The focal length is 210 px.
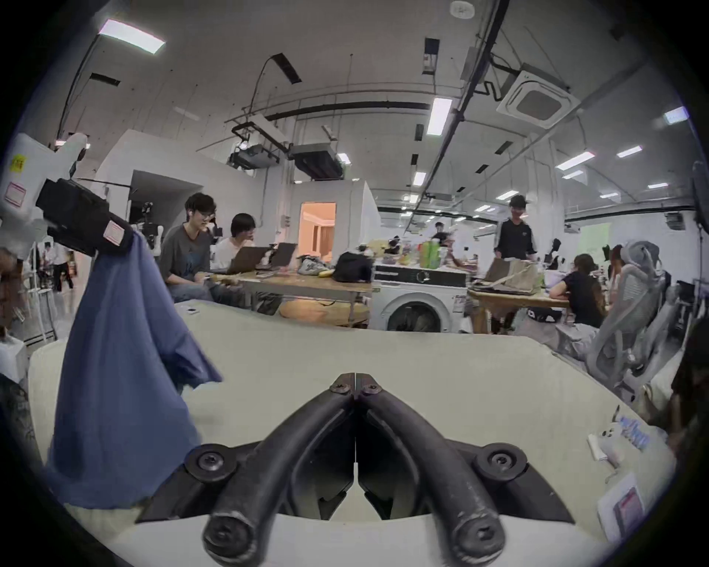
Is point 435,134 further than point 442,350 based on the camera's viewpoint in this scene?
Yes

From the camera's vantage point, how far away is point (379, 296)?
1.227m

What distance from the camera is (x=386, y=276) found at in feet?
3.971

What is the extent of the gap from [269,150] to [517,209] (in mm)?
5892

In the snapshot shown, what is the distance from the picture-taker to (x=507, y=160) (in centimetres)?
528.5

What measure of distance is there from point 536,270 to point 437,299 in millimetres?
744

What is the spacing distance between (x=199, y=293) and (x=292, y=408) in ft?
3.782

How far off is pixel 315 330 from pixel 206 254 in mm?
1259

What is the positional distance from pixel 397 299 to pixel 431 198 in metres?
7.540

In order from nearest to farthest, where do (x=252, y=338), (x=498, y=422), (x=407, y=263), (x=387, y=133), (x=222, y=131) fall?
(x=498, y=422) < (x=252, y=338) < (x=407, y=263) < (x=222, y=131) < (x=387, y=133)

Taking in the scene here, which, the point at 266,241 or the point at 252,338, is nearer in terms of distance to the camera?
the point at 252,338

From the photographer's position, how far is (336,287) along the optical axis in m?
1.058

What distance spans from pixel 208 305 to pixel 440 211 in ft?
26.386

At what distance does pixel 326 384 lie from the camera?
19.55 inches

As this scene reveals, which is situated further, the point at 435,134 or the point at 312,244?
the point at 312,244

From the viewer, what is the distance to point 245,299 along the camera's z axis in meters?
1.388

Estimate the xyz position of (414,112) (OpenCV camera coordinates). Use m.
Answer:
(1.708, -4.867, 4.518)

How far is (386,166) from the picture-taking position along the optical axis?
7.051 metres

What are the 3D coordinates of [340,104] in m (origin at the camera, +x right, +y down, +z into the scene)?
(-0.252, -3.286, 2.919)

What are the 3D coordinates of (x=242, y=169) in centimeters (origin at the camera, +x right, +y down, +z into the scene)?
(-338.1, -344.8, 513.0)

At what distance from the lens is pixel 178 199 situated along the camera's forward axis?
148.26 inches

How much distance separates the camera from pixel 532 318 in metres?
2.966

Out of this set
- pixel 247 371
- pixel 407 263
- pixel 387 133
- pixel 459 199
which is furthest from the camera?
pixel 459 199
